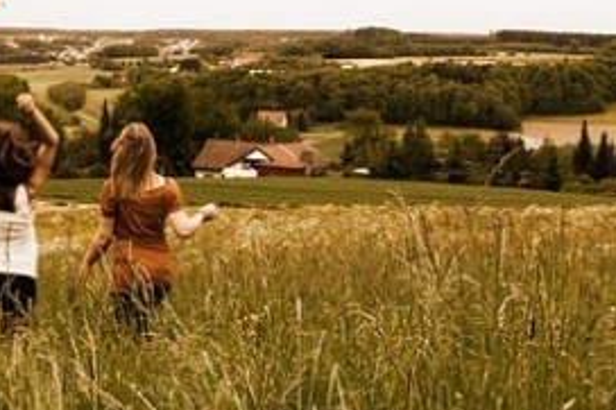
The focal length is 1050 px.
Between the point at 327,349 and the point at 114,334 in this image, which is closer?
the point at 327,349

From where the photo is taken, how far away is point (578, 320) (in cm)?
396

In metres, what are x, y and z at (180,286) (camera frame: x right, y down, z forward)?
(-0.93, 0.60, 7.60)

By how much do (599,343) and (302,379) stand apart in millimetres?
1138

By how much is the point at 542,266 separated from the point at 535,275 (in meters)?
0.47

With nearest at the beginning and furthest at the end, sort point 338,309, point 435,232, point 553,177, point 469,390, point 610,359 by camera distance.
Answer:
point 469,390, point 610,359, point 338,309, point 435,232, point 553,177

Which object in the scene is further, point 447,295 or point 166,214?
point 166,214

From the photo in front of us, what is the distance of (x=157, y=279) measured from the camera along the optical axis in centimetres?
727

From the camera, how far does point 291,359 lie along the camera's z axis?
12.7 ft

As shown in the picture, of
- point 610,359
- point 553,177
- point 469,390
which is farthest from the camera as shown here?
point 553,177

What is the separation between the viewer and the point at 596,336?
3.74 m

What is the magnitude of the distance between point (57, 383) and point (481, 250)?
315 centimetres

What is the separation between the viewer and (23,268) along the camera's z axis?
741 cm

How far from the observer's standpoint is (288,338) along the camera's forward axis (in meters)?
4.21

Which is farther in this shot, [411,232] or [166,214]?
[166,214]

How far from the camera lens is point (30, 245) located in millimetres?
7646

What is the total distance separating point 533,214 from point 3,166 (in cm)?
471

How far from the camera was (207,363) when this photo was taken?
2.97 metres

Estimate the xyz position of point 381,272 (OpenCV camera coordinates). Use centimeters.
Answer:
(40, 37, 571)

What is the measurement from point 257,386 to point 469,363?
668 millimetres

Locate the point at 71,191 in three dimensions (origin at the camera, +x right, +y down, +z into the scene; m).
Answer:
(-14.56, -0.83, 64.15)

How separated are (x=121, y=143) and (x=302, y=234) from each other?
5.11 metres

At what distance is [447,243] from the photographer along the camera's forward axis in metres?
6.06
